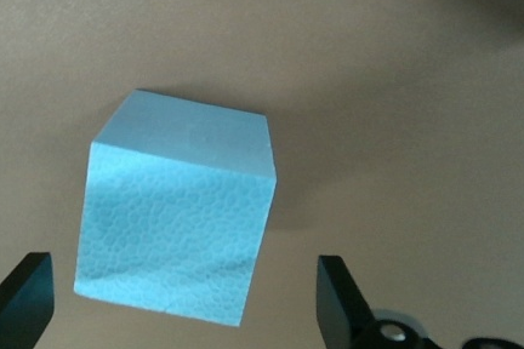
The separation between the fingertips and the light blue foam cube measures 3.2 cm.
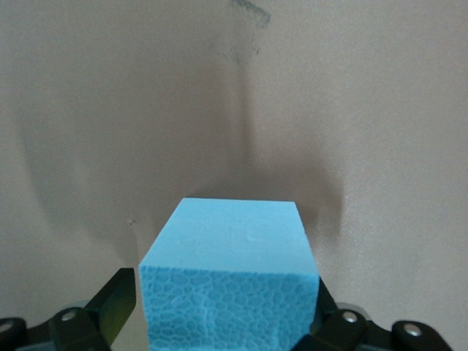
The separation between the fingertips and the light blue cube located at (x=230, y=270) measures 8.0 cm.
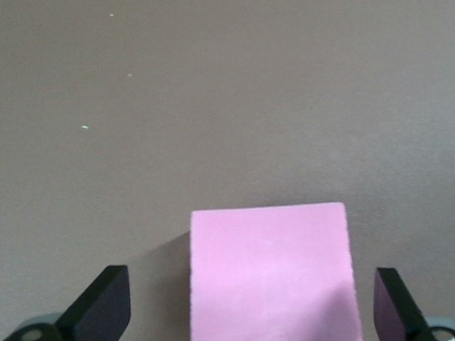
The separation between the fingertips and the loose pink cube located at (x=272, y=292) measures 1.5 cm.
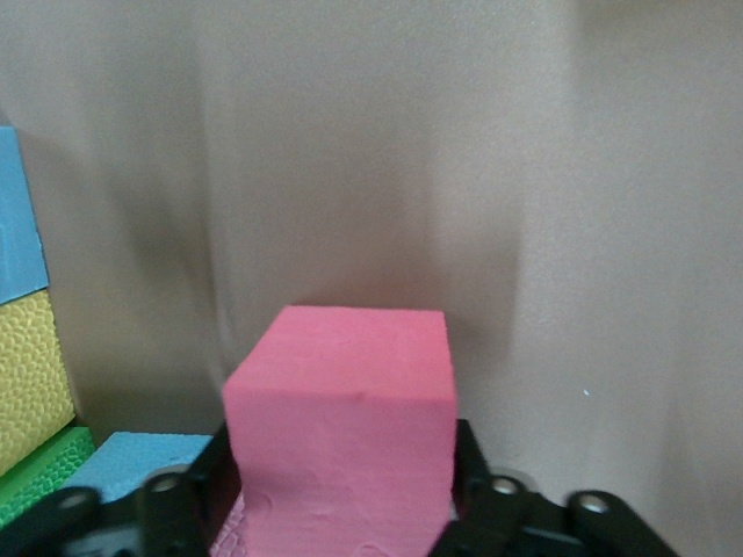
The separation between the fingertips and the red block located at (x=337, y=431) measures 5.6 cm.
